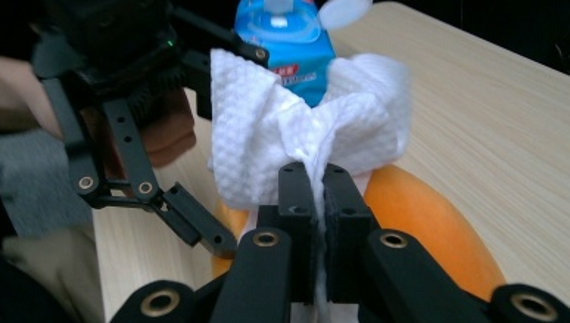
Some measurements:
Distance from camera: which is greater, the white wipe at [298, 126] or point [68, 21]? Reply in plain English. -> Out of the white wipe at [298, 126] and point [68, 21], the one further from the camera is point [68, 21].
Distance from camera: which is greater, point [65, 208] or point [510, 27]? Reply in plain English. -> Out of point [65, 208] and point [510, 27], the one further from the camera is point [510, 27].
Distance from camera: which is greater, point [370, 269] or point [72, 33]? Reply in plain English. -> Out of point [370, 269] and point [72, 33], the one further from the camera is point [72, 33].
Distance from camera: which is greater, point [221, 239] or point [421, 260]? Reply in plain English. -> Out of point [221, 239] and point [421, 260], the one further from the camera is point [221, 239].
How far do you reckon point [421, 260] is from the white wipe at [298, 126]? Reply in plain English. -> As the crow flies, point [421, 260] to the white wipe at [298, 126] is 55 mm.
